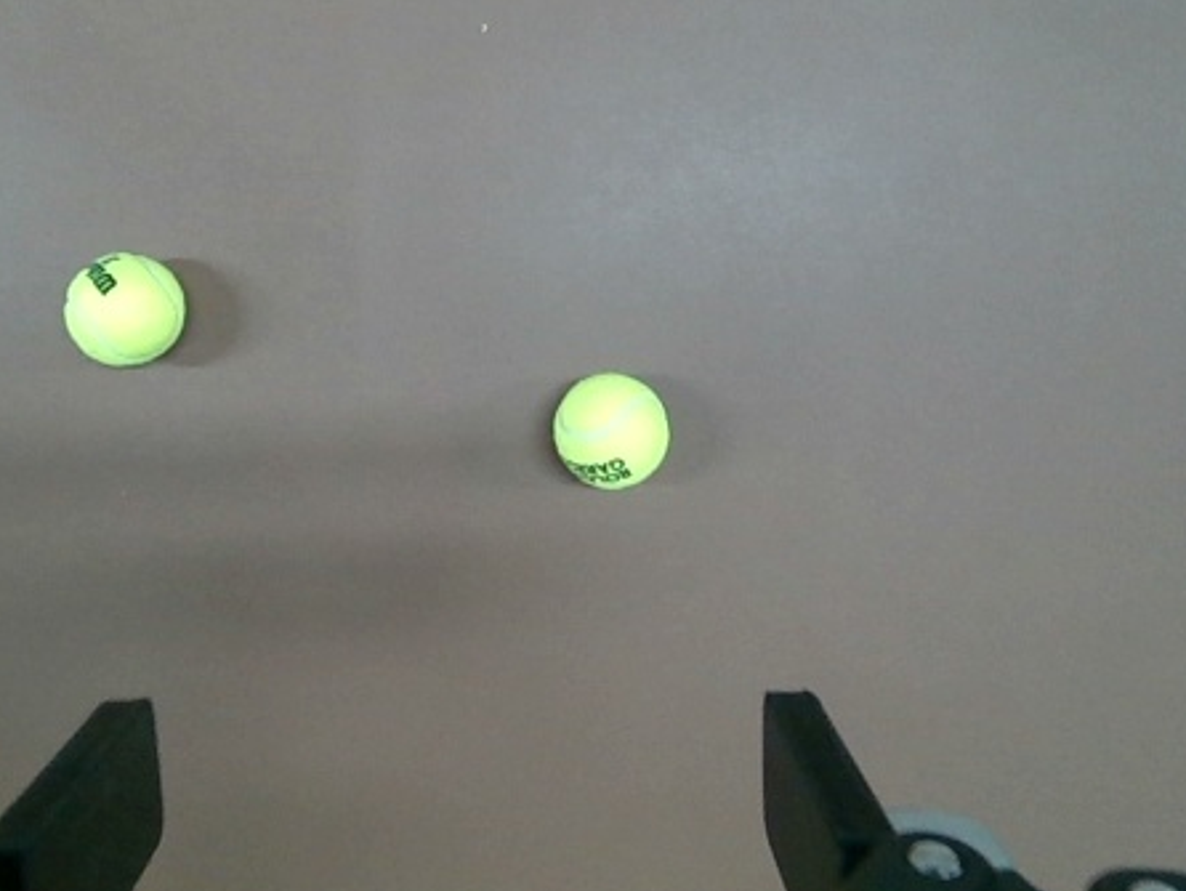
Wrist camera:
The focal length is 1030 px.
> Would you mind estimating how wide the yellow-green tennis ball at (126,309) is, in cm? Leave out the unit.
6.6
